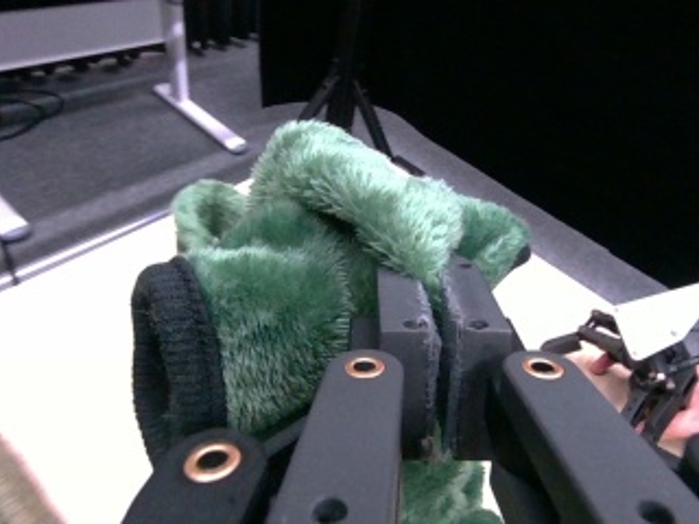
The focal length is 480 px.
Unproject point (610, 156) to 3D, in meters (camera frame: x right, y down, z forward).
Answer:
(0.626, -0.254, 1.090)

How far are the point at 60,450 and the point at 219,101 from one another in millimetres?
1831

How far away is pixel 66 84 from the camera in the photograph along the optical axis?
1.867m

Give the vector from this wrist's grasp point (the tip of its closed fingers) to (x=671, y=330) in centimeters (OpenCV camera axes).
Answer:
(23.6, 4.7, 24.1)

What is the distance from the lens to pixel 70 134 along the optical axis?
166.7cm

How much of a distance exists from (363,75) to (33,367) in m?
1.504

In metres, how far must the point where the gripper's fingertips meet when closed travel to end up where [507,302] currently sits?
0.465

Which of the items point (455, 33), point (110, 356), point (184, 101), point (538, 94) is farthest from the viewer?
point (184, 101)

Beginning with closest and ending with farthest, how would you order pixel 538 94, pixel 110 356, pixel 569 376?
pixel 569 376
pixel 110 356
pixel 538 94

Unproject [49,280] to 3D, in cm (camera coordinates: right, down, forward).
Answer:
(-28.2, 1.7, 46.5)

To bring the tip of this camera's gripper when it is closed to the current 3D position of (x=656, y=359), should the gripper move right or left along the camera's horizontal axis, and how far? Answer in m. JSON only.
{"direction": "right", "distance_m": 0.237}

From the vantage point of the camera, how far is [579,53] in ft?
3.447

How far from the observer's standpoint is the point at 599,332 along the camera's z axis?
1.525 ft

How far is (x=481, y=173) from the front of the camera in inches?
58.79

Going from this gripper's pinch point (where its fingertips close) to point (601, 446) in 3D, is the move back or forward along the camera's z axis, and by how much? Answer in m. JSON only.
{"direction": "back", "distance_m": 0.059}

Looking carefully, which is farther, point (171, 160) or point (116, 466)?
point (171, 160)

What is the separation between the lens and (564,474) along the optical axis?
5.0 centimetres

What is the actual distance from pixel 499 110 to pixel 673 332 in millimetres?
1058

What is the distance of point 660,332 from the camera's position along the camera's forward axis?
36.0cm

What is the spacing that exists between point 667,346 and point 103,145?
1756 millimetres

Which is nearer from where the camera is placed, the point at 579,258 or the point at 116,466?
the point at 116,466

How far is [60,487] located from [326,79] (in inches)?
60.26

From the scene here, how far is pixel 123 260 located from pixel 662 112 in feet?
3.497

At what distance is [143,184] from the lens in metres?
1.561

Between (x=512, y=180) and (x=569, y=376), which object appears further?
(x=512, y=180)

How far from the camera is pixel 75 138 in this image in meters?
1.658

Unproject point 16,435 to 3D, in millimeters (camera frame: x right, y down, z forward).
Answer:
(-247, 129, 368)
